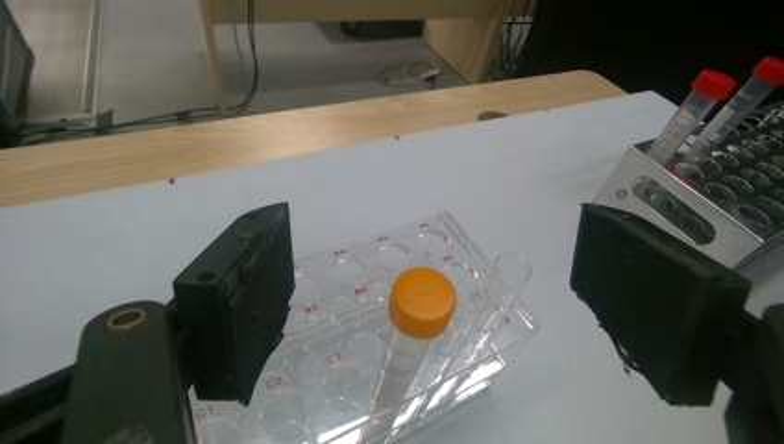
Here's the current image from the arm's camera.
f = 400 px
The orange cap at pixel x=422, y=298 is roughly 0.8 inches across.
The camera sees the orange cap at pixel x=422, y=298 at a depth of 4.9 inches.
